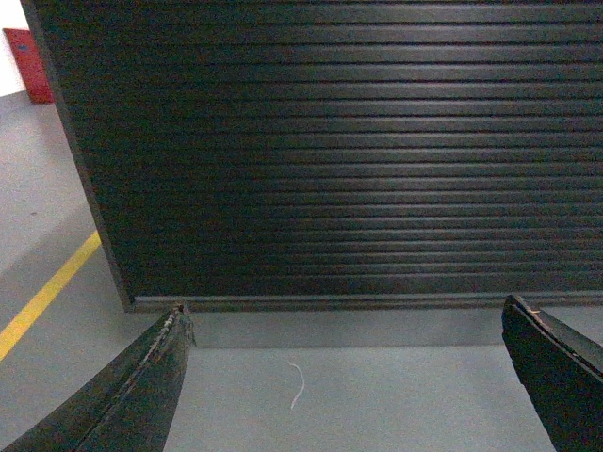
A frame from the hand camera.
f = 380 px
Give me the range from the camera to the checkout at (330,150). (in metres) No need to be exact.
about 0.55 metres
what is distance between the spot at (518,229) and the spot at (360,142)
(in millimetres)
about 307 millimetres
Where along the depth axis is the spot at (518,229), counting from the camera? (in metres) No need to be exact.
about 0.62 metres
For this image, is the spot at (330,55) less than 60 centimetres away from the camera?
yes
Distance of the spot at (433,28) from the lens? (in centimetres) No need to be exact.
about 48 centimetres
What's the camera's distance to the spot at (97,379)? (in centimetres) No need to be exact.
about 7 centimetres
